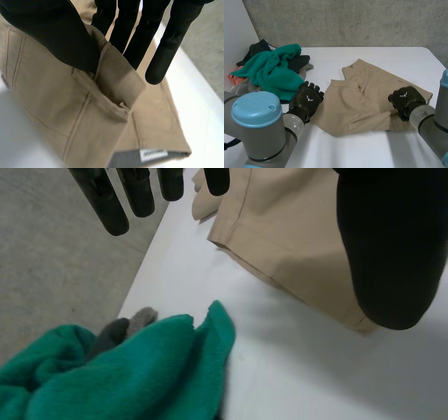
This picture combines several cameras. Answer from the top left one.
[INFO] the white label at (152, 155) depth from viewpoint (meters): 0.248
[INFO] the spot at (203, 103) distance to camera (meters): 0.514
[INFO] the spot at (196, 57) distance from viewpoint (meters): 0.664
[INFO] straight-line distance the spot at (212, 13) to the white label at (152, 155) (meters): 0.592
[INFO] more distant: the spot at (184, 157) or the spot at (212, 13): spot at (212, 13)
